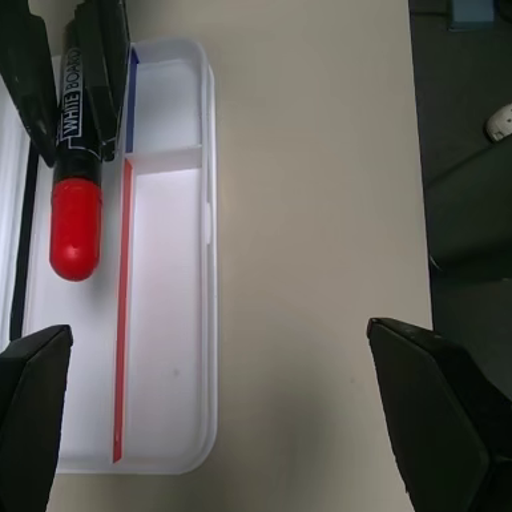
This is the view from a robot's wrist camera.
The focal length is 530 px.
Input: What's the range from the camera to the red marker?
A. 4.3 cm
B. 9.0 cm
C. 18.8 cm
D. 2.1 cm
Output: C.
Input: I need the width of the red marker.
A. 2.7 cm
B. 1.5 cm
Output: B.
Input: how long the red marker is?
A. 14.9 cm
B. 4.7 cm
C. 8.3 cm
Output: C.
